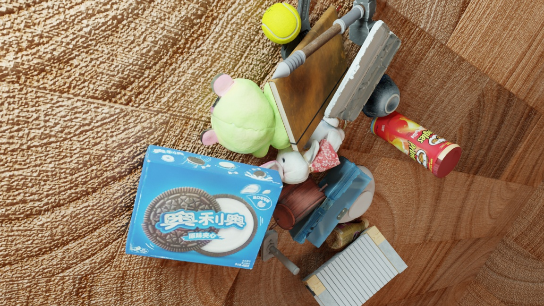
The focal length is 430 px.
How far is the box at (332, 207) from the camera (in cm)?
106.4
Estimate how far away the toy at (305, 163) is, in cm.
87.9
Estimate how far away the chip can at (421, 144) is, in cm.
105.1
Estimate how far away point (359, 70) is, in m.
0.853
